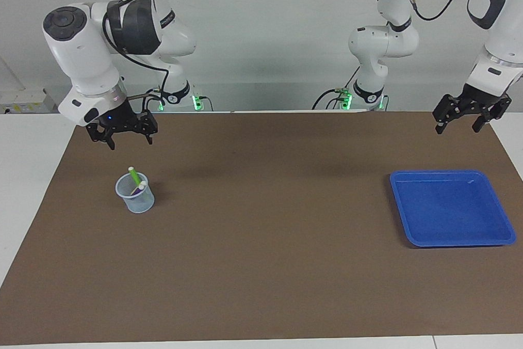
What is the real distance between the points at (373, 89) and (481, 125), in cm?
59.6
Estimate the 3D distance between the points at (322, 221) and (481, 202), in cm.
53.1
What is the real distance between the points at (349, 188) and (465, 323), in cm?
47.5
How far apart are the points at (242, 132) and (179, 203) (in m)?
0.353
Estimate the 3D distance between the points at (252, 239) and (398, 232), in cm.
44.0
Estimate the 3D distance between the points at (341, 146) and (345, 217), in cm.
28.9
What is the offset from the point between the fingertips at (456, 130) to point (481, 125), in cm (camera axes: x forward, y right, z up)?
-2.4, 4.4, 0.7
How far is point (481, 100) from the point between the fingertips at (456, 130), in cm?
12.9
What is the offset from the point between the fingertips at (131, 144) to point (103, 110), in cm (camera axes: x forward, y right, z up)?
-17.8, 2.5, 5.1
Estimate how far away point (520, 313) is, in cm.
83.3
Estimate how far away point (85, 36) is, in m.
0.525
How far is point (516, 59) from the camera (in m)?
0.555
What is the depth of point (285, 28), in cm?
162.5
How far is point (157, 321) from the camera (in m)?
0.804
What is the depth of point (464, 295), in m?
0.854
